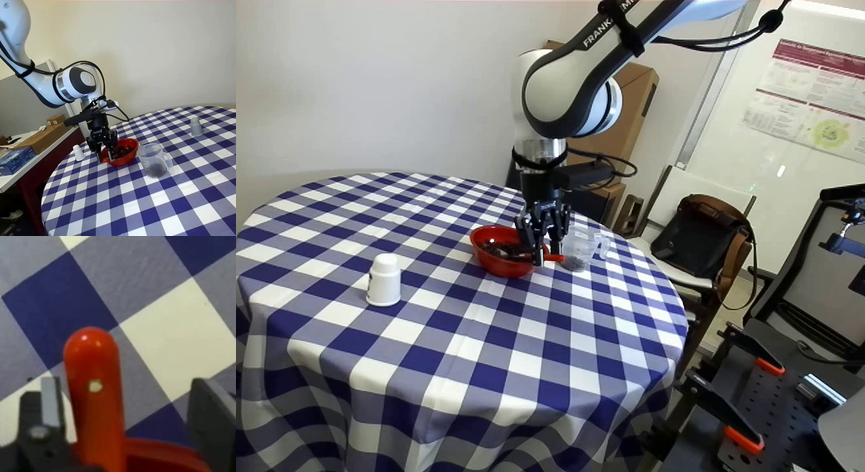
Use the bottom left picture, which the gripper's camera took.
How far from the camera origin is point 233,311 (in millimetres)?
231

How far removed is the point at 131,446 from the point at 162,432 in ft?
0.18

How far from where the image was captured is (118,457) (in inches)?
6.10

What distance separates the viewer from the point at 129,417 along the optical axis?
0.23 meters

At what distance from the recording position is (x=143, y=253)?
229 millimetres

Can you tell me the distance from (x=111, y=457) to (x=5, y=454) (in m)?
0.04

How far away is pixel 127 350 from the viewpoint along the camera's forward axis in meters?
0.23

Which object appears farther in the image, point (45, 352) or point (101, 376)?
point (45, 352)

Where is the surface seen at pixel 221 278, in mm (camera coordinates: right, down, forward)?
(47, -35, 231)

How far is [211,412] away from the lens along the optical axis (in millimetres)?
155

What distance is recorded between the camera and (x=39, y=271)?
0.23 m

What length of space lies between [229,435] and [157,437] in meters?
0.09

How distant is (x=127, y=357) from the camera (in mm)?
229

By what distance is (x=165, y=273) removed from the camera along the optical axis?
229 mm

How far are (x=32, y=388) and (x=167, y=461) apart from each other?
80mm

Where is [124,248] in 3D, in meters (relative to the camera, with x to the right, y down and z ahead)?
(0.003, -0.050, 0.228)

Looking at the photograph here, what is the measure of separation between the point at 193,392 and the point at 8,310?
0.10 metres

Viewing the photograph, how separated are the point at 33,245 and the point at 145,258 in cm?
5.4

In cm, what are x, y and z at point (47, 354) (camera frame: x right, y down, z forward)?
(-3.4, 0.0, 22.7)

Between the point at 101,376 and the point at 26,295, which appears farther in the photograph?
the point at 26,295
